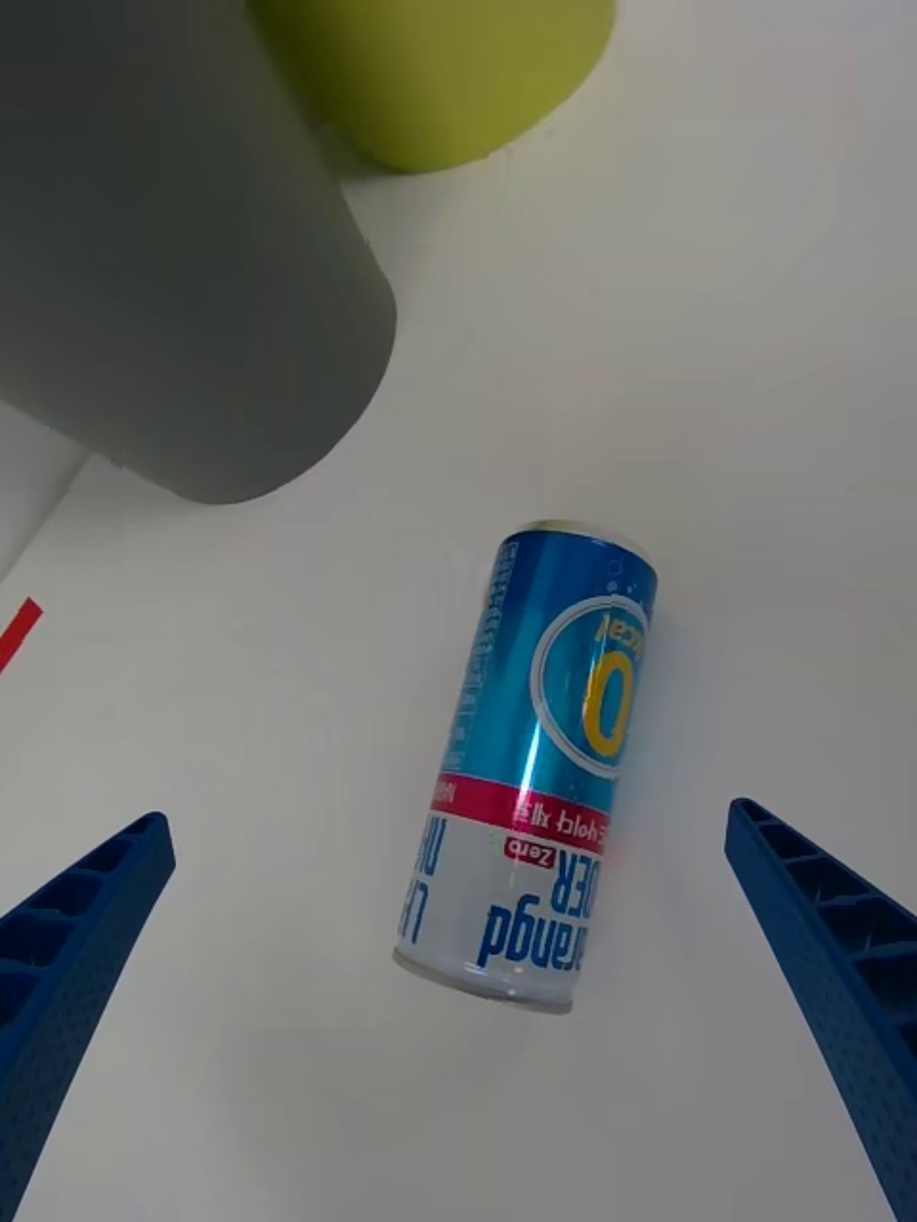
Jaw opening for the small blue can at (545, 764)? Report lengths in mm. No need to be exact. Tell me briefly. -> Around 49mm across.
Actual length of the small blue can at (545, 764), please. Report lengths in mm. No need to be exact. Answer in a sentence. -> That's around 128mm.
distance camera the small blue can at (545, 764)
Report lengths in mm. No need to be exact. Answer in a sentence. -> It's roughly 203mm from the lens.
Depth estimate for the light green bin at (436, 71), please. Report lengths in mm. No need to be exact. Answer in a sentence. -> The depth is 343mm.
